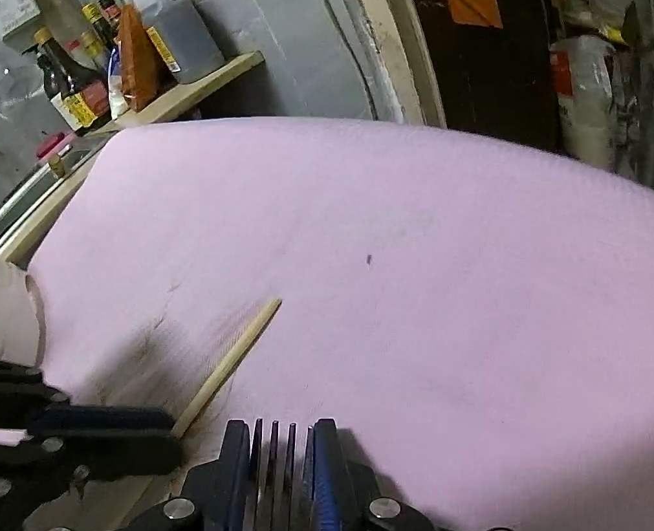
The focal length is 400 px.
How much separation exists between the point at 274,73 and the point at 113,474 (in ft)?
2.060

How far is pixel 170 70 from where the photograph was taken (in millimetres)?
579

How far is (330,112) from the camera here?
1.972 feet

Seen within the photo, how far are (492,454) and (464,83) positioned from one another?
59.4cm

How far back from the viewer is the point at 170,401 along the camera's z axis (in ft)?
0.489

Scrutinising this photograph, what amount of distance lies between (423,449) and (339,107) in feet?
1.848

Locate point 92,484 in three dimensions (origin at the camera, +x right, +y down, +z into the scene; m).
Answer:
(-0.100, 0.092, 0.130)

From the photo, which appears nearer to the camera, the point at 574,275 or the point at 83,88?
the point at 574,275

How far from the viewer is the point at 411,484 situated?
0.098 meters

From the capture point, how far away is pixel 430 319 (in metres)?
0.130

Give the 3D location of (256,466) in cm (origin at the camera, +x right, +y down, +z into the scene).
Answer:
(-2.0, 6.0, 10.7)

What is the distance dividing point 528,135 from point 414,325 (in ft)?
4.240

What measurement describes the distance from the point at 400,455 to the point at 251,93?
69.1 cm

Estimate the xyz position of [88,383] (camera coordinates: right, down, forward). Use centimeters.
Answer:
(-12.5, 5.9, 17.6)

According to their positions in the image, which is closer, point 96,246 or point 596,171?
point 596,171

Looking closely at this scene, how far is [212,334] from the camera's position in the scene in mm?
168

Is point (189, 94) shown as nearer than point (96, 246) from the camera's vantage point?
No

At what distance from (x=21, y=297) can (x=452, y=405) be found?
0.957 ft

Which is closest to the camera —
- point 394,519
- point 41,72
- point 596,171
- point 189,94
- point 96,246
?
point 394,519

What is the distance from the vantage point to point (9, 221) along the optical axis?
617 mm

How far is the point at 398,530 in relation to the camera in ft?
0.210

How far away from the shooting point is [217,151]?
0.846ft

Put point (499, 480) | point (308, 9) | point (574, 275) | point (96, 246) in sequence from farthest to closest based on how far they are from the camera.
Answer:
point (308, 9) > point (96, 246) > point (574, 275) > point (499, 480)
